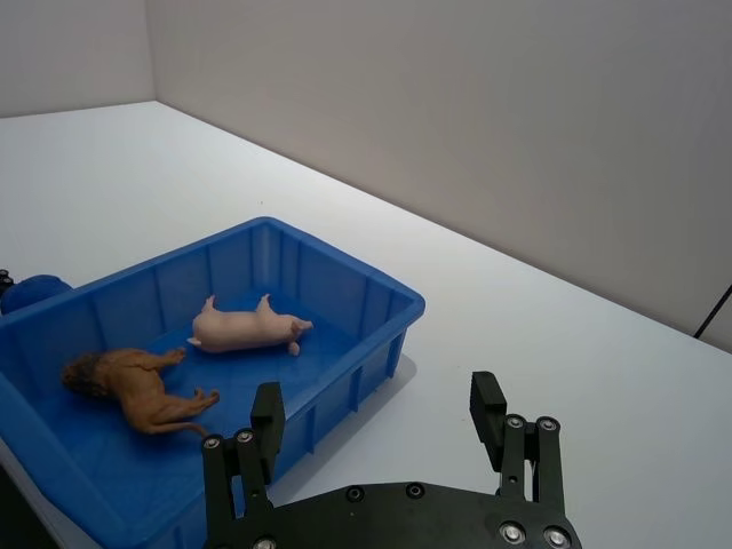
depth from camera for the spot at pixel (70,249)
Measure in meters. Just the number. 0.463
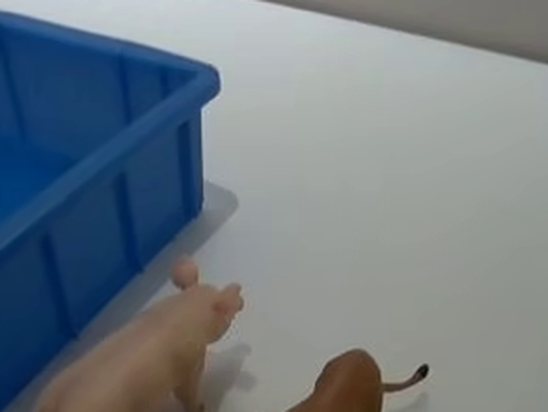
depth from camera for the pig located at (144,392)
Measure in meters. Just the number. 0.232
